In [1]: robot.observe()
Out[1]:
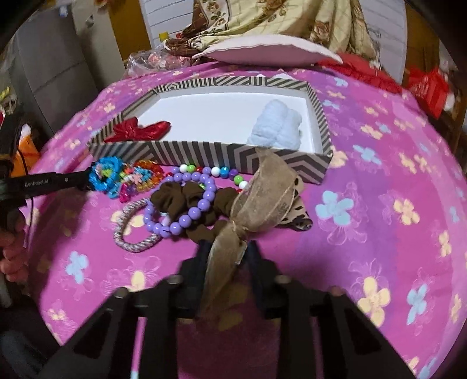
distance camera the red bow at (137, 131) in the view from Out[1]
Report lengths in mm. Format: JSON {"estimate_mm": 236}
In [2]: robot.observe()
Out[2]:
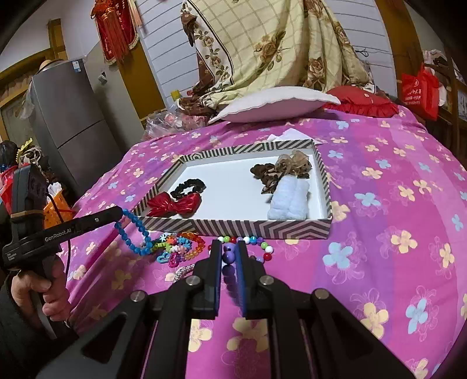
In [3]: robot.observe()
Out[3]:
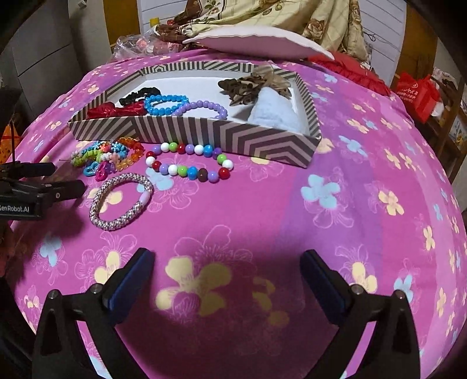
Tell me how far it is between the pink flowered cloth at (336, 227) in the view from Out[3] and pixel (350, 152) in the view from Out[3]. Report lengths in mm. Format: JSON {"estimate_mm": 121}
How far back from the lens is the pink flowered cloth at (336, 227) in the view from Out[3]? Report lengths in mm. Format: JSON {"estimate_mm": 125}
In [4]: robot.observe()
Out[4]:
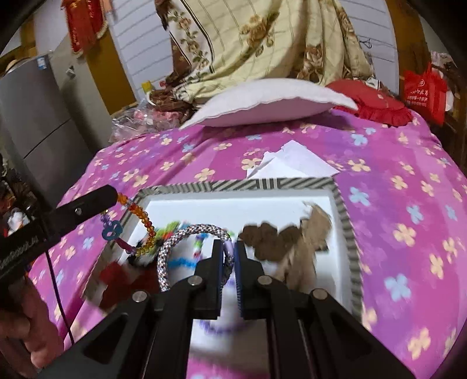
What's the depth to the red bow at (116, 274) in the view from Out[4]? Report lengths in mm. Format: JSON {"estimate_mm": 206}
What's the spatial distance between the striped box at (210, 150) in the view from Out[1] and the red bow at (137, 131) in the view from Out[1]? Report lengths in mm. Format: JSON {"estimate_mm": 151}
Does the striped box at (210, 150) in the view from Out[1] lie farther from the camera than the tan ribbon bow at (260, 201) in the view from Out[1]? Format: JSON {"estimate": true}
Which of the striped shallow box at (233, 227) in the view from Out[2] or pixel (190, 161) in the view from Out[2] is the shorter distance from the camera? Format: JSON {"estimate": "striped shallow box at (233, 227) in the view from Out[2]"}
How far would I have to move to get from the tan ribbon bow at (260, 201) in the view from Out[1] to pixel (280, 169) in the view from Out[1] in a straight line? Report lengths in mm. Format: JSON {"estimate_mm": 26}
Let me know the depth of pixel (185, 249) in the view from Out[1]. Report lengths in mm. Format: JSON {"estimate_mm": 138}
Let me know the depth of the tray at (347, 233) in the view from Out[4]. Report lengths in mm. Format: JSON {"estimate_mm": 167}
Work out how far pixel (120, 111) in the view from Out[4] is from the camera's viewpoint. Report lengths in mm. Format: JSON {"estimate_mm": 758}
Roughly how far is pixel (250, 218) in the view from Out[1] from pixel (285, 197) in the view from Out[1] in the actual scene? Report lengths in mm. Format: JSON {"estimate_mm": 25}
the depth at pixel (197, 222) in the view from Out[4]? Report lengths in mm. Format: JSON {"estimate_mm": 267}
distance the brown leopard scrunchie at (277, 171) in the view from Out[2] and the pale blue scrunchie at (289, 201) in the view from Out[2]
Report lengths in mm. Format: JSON {"estimate_mm": 57}
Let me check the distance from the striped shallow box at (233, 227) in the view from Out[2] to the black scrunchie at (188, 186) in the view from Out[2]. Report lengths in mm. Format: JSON {"estimate_mm": 197}
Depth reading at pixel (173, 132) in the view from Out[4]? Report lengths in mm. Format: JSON {"estimate_mm": 622}
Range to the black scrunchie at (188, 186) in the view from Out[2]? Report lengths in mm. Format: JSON {"estimate_mm": 391}
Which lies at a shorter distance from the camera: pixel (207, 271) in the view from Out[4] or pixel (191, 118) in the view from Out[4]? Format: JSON {"estimate": "pixel (207, 271) in the view from Out[4]"}
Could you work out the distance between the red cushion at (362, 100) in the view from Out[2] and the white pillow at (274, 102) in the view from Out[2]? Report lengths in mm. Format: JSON {"estimate_mm": 362}
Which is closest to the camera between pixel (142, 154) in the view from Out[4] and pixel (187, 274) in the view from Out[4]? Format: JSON {"estimate": "pixel (187, 274) in the view from Out[4]"}
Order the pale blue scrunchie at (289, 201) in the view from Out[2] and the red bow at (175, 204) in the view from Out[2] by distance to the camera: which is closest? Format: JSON {"estimate": "pale blue scrunchie"}
